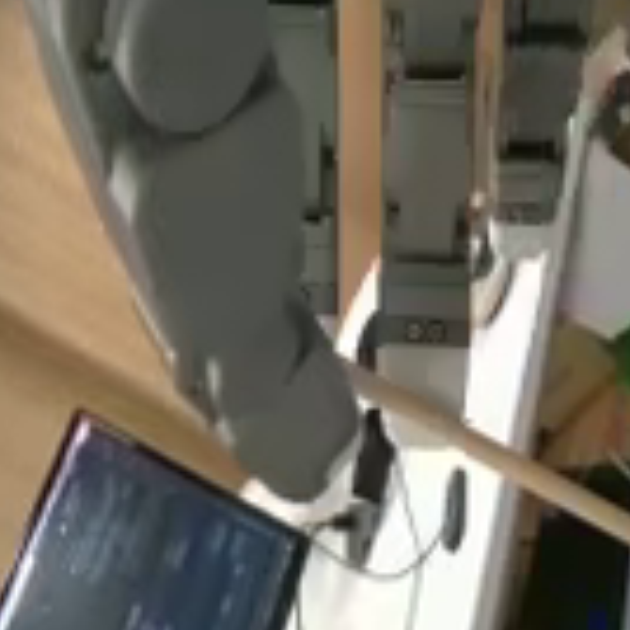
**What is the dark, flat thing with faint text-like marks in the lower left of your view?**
A screen

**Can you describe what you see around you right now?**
Grey mechanical parts fill much of the upper view, above a white surface and an area of light wood. A screen, a thin pale rod, and some dark items with a cable are also visible. The picture is quite blurry.

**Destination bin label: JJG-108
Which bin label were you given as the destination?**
JJG-108

**From the camera, how far is point (561, 232)? Use a full sentence.**
Measured from the camera, point (561, 232) is 62.0 centimetres away.

**Tell me how far into the scene the wooden chopstick at (510, 463) sits, measured from the camera. Use a full sentence.**
Looking through the camera, the wooden chopstick at (510, 463) is about 16.4 centimetres away.

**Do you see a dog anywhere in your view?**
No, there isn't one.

**How distant is the monitor at (110, 627) from point (453, 524)? Use a full sentence.**
Point (453, 524) and the monitor at (110, 627) sit about 45.7 centimetres from each other.

**Is the monitor at (110, 627) located more distant from the camera compared to point (453, 524)? Yes or no?**
Yes

